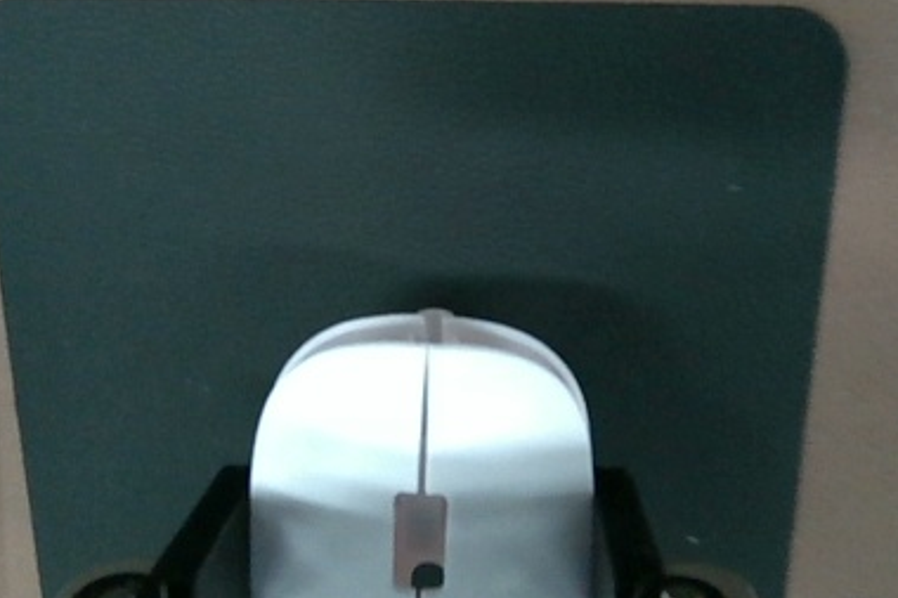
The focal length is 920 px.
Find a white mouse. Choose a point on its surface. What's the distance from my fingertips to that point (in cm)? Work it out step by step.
Where the fingertips would meet: pixel (422, 545), depth ≈ 16.4 cm
White mouse: pixel (421, 455), depth ≈ 13.3 cm
Forward = object depth − fingertip depth = 13.3 − 16.4 = -3.1 cm
Right of the fingertips ≈ 0.2 cm
Down from the fingertips ≈ -2.5 cm
Straight-line distance = √(forward² + right² + down²) = √((-3.1)² + 0.2² + (-2.5)²) = 4.0 cm
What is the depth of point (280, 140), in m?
0.17
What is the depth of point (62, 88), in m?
0.17
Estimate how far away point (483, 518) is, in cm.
13.4
